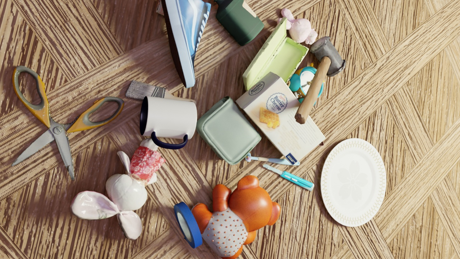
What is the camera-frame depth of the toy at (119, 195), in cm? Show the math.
Edges: (158, 146), (122, 230)
Physical size parallel to the image plane ≈ 17.5 cm
Size in the image = √((158 − 122)² + (230 − 146)²) = 91 px
Focal length ≈ 330 px
Depth = focal length × physical size / size in the image = 330 × 17.5 / 91 = 63.5 cm
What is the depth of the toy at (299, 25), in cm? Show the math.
Edges: (286, 8), (310, 44)
Physical size parallel to the image plane ≈ 11.0 cm
Size in the image = √((310 − 286)² + (44 − 8)²) = 43 px
Depth = focal length × physical size / size in the image = 330 × 11.0 / 43 = 84.4 cm
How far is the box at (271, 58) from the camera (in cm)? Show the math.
Edges: (287, 20), (243, 82)
Physical size parallel to the image plane ≈ 18.2 cm
Size in the image = √((287 − 243)² + (82 − 20)²) = 76 px
Depth = focal length × physical size / size in the image = 330 × 18.2 / 76 = 79.0 cm
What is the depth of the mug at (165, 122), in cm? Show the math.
Edges: (139, 122), (196, 122)
Physical size parallel to the image plane ≈ 11.3 cm
Size in the image = 196 − 139 = 57 px
Depth = focal length × physical size / size in the image = 330 × 11.3 / 57 = 65.4 cm
